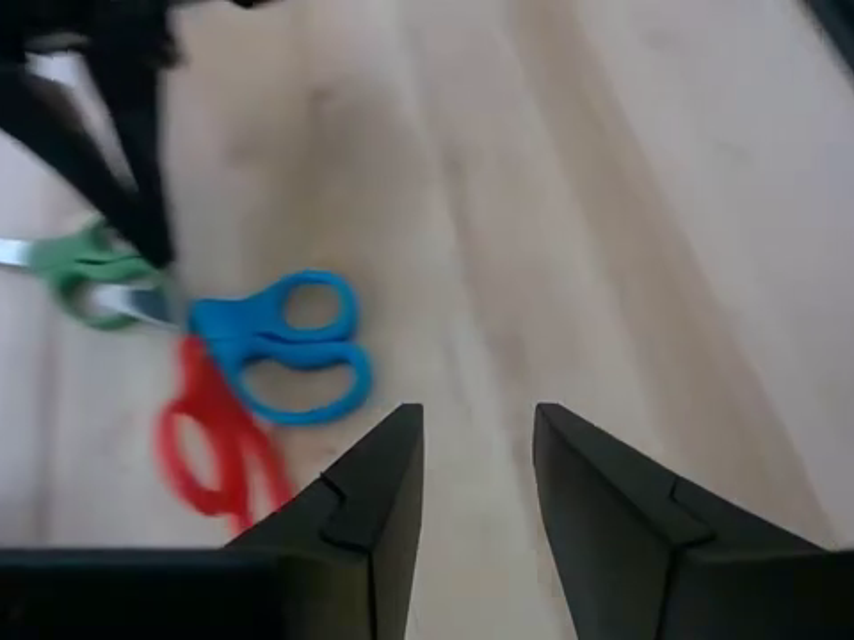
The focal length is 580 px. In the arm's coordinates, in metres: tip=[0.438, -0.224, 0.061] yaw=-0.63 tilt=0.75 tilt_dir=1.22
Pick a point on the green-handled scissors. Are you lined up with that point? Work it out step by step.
Green-handled scissors: pixel (73, 260)
Going straight down, the gripper lands at: (524, 470)
Offset right in the picture ≈ -0.189 m
Offset up in the picture ≈ 0.095 m
Picture right, in the arm's axes = (cos(yaw), sin(yaw)) = (cos(-0.63), sin(-0.63)) = (0.808, -0.589)
Picture up, in the arm's axes = (-sin(yaw), cos(yaw)) = (0.589, 0.808)
Move = offset right × picture right + offset up × picture up = -0.189 × (0.808, -0.589) + 0.095 × (0.589, 0.808) = (-0.097, 0.188) m
Target = tip + move = (0.438, -0.224) + (-0.097, 0.188) = (0.341, -0.036) m
Distance to move = √((-0.097)² + 0.188²) = 0.212 m
Lined up (within 0.02 m)? 0.212 ≥ 0.02, so no
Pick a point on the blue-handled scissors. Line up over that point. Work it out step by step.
Blue-handled scissors: pixel (242, 328)
Going straight down, the gripper lands at: (524, 470)
Offset right in the picture ≈ -0.098 m
Offset up in the picture ≈ 0.053 m
Picture right, in the arm's axes = (cos(yaw), sin(yaw)) = (cos(-0.63), sin(-0.63)) = (0.808, -0.589)
Picture up, in the arm's axes = (-sin(yaw), cos(yaw)) = (0.589, 0.808)
Move = offset right × picture right + offset up × picture up = -0.098 × (0.808, -0.589) + 0.053 × (0.589, 0.808) = (-0.048, 0.101) m
Target = tip + move = (0.438, -0.224) + (-0.048, 0.101) = (0.390, -0.123) m
Distance to move = √((-0.048)² + 0.101²) = 0.112 m
Lined up before moving (within 0.02 m)? 0.112 ≥ 0.02, so no
